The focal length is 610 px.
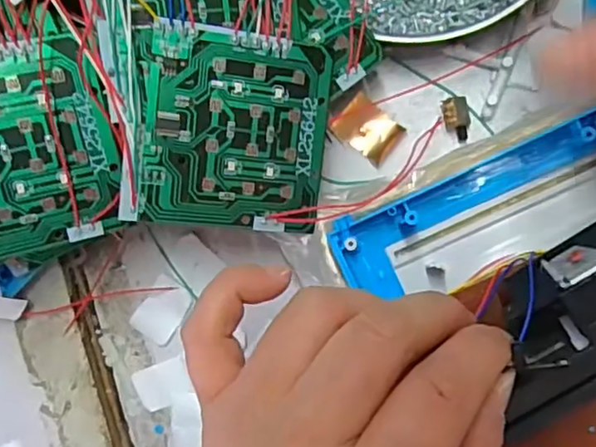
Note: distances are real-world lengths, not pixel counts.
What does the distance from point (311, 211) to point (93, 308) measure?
0.401 ft

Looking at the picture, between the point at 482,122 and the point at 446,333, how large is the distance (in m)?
0.120

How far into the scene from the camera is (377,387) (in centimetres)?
16.4

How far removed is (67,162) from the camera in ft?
0.731

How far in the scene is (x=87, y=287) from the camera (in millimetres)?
290

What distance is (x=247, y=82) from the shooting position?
0.227 m

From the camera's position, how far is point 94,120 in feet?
0.737

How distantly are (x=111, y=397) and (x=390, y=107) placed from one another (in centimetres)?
18.3

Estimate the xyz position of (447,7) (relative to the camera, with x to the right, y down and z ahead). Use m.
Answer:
(0.064, -0.093, 0.263)

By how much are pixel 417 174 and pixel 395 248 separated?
32mm

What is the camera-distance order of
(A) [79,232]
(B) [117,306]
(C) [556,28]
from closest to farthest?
(A) [79,232] → (C) [556,28] → (B) [117,306]

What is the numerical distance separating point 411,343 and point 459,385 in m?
0.017

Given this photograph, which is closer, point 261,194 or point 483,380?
point 483,380

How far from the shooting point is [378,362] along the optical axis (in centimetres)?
16.6

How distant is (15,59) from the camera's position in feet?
0.703

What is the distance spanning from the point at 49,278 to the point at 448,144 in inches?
7.46

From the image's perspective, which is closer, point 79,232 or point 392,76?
point 79,232

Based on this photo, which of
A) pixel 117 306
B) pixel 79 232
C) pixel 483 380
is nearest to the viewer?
pixel 483 380

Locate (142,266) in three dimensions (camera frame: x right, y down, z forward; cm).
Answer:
(-7.3, 2.0, 28.9)

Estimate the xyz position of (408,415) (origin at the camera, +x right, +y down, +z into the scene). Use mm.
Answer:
(29, 50, 161)

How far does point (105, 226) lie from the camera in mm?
231

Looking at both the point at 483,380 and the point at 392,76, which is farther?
the point at 392,76

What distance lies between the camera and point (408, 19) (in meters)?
0.264
